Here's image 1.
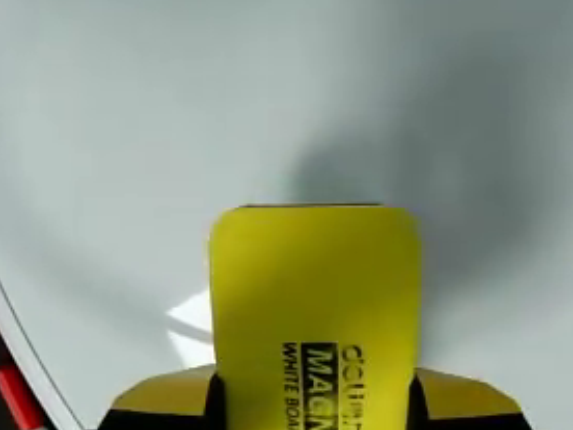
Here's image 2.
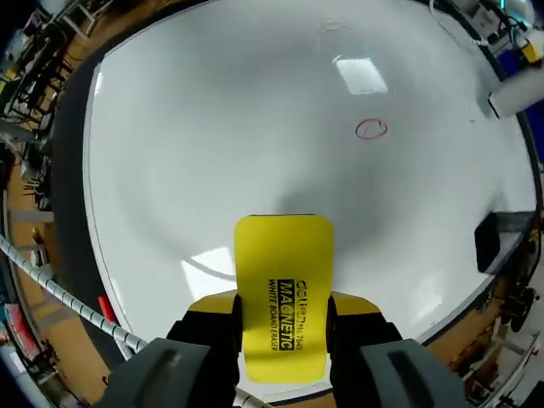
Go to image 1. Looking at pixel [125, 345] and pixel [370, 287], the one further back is pixel [125, 345].
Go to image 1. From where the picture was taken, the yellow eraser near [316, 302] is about 9.1 cm away.
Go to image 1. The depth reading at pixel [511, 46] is 15.7 cm.
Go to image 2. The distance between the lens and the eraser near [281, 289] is 9.0 cm.
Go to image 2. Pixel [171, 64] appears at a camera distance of 19.6 cm.
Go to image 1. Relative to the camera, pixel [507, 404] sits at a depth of 7.8 cm.
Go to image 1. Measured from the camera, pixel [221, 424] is 8.9 cm away.
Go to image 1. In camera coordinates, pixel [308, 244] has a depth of 9.1 cm.
